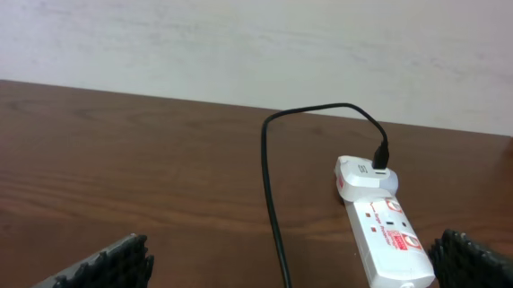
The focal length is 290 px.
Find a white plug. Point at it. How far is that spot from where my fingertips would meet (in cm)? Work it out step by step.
Where the fingertips would meet: pixel (283, 261), depth ≈ 9.5 cm
White plug: pixel (397, 264), depth ≈ 27.1 cm
Forward = object depth − fingertip depth = 27.1 − 9.5 = 17.6 cm
Right of the fingertips ≈ 10.6 cm
Down from the fingertips ≈ 6.8 cm
Total distance = √(forward² + right² + down²) = √(17.6² + 10.6² + 6.8²) = 21.6 cm
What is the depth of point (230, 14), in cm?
52.7
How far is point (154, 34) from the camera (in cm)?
54.1
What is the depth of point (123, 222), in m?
0.31
